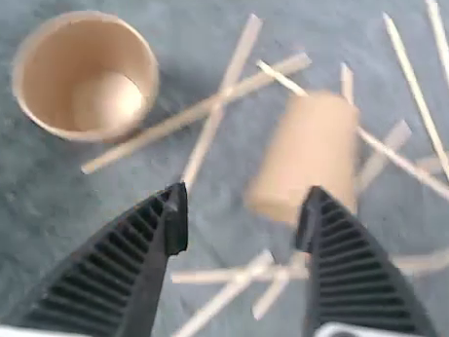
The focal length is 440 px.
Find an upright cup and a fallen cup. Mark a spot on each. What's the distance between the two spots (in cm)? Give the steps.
Upright cup: at (86, 75), depth ≈ 33.1 cm
Fallen cup: at (304, 158), depth ≈ 29.1 cm
Gap across the image ≈ 16.8 cm
Depth gap = 33.1 - 29.1 = 4.0 cm
Straight-line distance = sqrt(gap across the image^2 + depth gap^2) = sqrt(16.8^2 + 4.0^2) = 17.3 cm
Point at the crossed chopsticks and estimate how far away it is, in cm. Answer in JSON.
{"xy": [221, 102], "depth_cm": 35.1}
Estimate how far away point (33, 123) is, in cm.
32.3
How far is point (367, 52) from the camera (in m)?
0.383
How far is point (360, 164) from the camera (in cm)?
36.0
